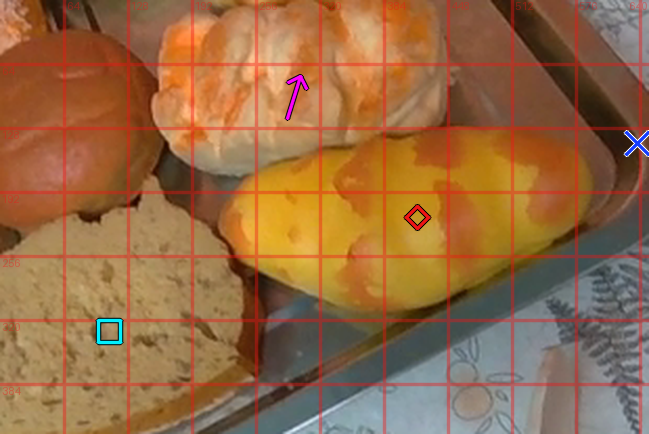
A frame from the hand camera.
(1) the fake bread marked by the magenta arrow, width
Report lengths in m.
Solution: 0.053 meters.
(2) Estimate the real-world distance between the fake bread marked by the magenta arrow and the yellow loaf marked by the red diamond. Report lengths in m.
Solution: 0.066 meters.
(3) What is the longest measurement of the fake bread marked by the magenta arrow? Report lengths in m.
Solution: 0.108 meters.
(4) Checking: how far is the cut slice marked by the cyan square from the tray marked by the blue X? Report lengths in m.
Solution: 0.189 meters.
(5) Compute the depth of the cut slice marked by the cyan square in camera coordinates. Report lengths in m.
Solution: 0.292 meters.
